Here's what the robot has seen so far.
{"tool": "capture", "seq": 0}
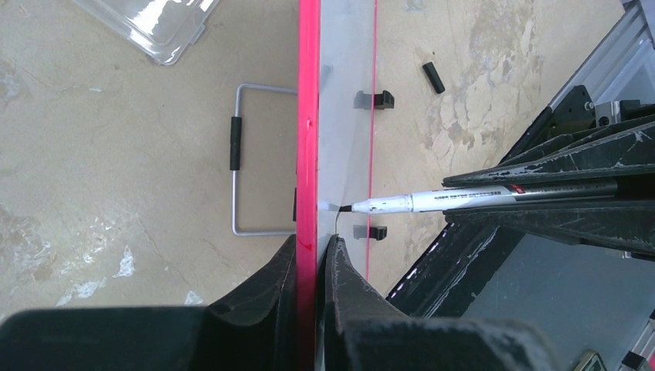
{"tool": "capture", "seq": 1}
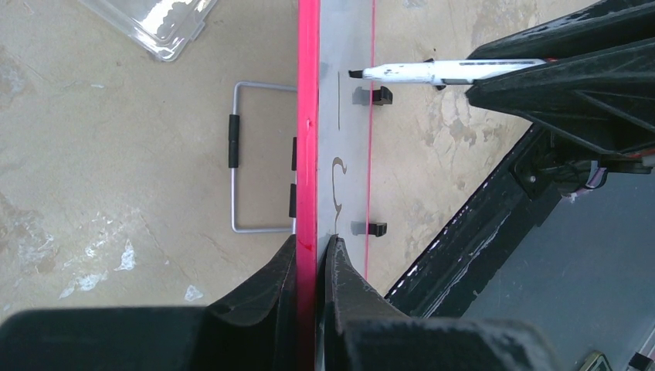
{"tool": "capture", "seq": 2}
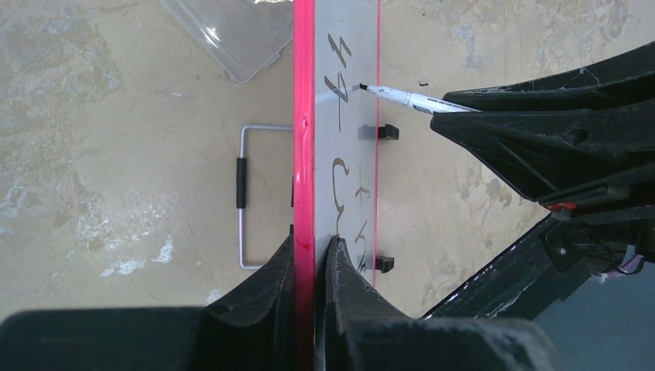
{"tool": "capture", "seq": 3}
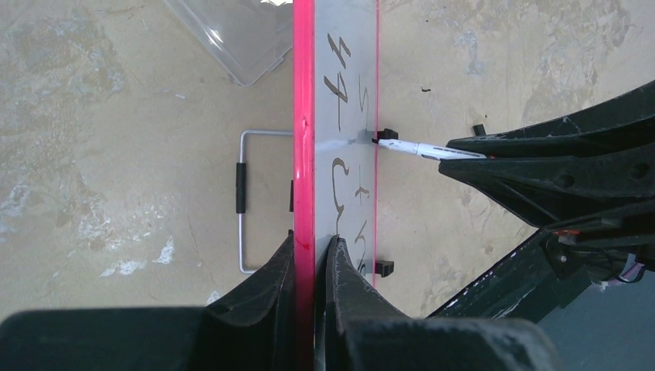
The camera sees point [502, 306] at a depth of 0.455 metres.
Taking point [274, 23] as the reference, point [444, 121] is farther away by 0.067 metres.
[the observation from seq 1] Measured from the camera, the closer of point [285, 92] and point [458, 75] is point [458, 75].
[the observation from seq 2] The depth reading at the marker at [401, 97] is 0.208 metres.
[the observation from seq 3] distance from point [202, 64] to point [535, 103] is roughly 0.428 metres
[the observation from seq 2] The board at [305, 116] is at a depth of 0.103 metres.
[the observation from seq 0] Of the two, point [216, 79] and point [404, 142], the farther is point [404, 142].
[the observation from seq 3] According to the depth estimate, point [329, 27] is 0.127 metres from the camera.
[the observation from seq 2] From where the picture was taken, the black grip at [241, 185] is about 0.346 metres away.
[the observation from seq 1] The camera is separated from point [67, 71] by 0.280 metres.
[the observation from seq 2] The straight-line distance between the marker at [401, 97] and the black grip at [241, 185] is 0.203 metres.
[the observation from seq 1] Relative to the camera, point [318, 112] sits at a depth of 0.101 metres.
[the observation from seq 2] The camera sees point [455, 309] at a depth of 0.438 metres.
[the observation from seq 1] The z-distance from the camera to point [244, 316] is 0.065 metres.
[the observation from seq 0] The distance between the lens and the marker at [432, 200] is 0.155 metres.
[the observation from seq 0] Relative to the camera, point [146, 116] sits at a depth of 0.300 metres.
